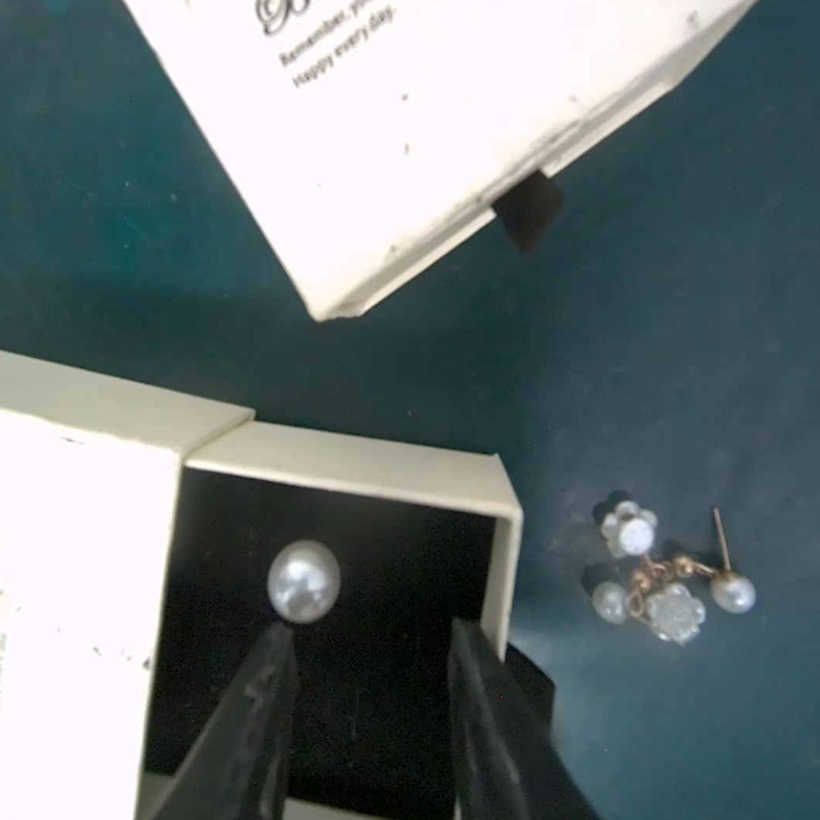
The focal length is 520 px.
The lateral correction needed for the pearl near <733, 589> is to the right.
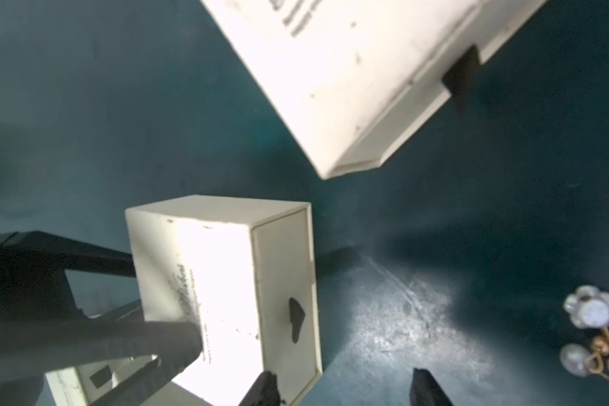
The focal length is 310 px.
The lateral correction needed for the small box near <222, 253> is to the left.
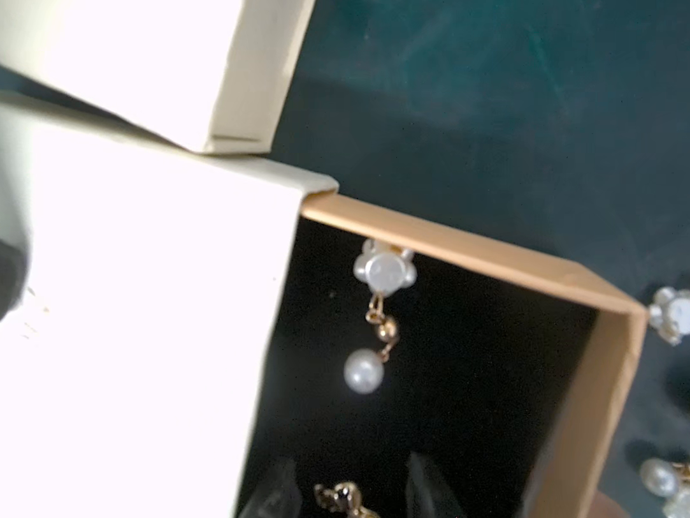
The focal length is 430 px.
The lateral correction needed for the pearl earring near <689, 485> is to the right.
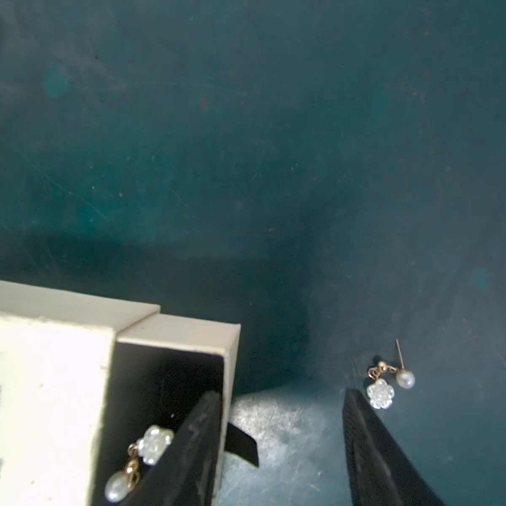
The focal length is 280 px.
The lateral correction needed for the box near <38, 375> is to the left.
